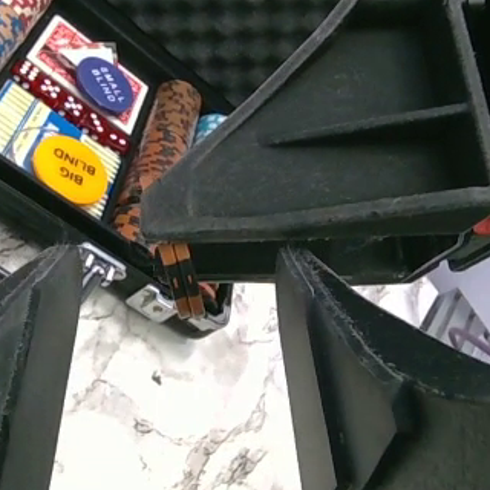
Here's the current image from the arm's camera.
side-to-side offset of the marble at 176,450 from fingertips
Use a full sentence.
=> To be in line with the marble at 176,450, the fingertips should slide 0.9 centimeters to the left.
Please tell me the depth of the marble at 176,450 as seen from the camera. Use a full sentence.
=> Measured from the camera, the marble at 176,450 is 35.4 centimeters away.
